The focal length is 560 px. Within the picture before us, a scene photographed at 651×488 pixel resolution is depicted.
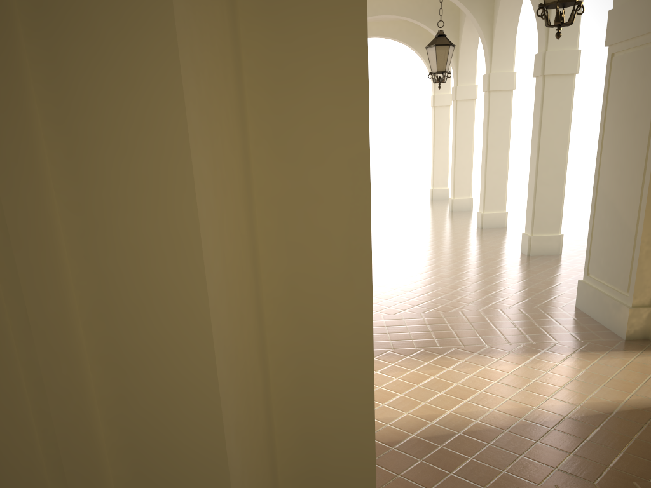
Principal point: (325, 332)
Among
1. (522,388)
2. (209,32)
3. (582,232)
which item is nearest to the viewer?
(209,32)

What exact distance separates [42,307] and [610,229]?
781cm

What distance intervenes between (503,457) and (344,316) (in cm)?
297

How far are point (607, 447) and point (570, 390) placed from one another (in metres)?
1.13

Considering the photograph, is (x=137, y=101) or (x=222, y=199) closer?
(x=137, y=101)

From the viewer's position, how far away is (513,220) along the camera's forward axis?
16.8 meters

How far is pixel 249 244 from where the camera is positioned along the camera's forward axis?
1961 millimetres

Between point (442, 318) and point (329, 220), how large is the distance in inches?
248

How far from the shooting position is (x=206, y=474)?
1423mm

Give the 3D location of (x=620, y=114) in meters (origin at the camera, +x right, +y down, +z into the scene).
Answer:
(3.75, -2.78, 7.09)

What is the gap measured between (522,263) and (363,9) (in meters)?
10.2

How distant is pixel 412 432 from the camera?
5161mm

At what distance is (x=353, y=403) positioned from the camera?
246 centimetres

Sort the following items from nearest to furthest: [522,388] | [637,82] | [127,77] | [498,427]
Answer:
1. [127,77]
2. [498,427]
3. [522,388]
4. [637,82]

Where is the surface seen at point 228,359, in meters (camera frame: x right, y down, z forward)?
(-0.26, 0.07, 1.48)

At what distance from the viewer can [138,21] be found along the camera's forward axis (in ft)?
3.56

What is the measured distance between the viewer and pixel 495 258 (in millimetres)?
11961

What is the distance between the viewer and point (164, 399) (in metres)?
1.35

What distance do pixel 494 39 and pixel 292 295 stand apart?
14.4m

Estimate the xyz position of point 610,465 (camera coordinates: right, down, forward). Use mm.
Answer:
(2313, 1077, 4517)

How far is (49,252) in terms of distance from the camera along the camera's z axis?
45.6 inches

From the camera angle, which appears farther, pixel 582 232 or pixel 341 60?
pixel 582 232
